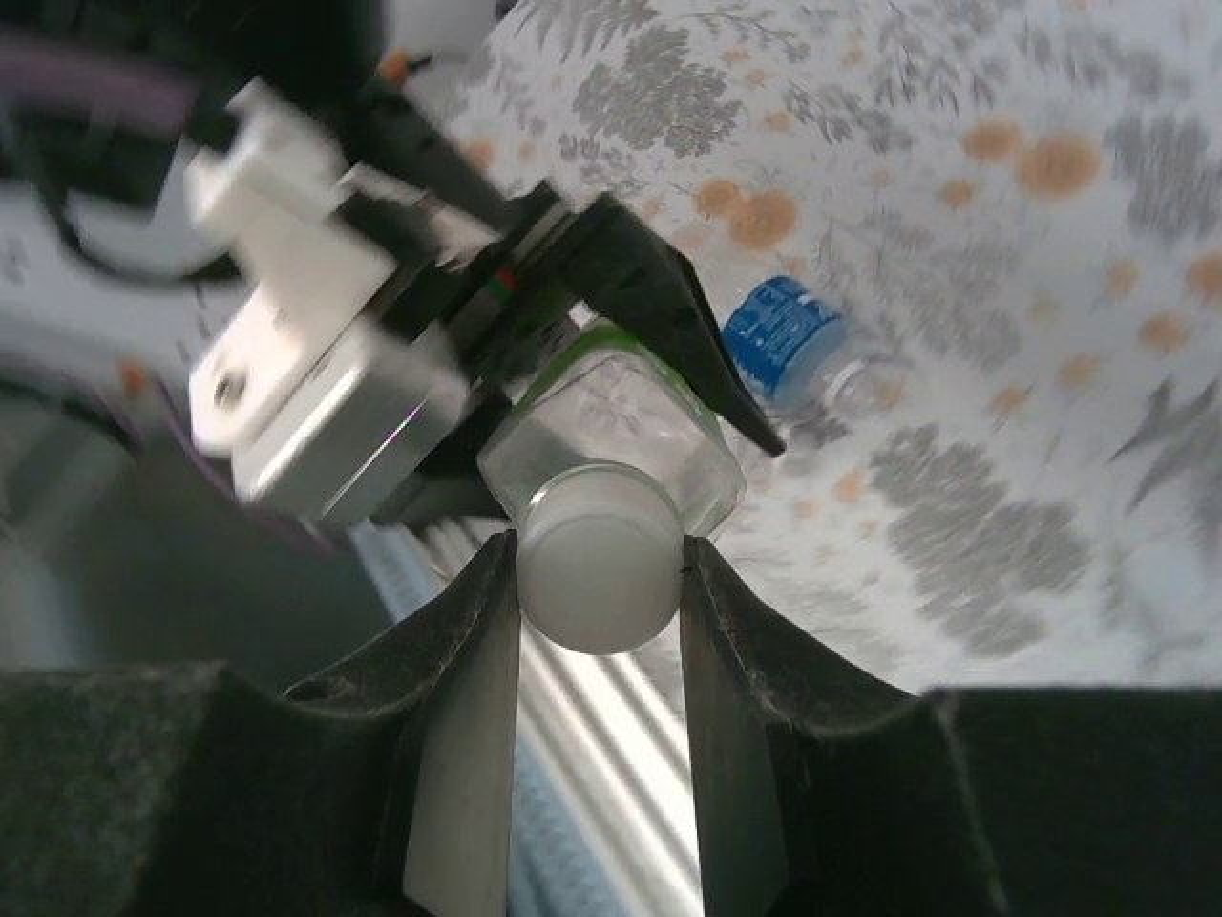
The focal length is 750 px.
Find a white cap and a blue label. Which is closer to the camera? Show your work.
White cap: at (600, 549), depth ≈ 13.8 cm
Blue label: at (778, 316), depth ≈ 41.4 cm
Comparison: 13.8 < 41.4
Closer to the camera: white cap
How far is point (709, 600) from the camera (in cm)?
10.9
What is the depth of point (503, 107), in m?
0.66
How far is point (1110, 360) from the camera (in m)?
0.39
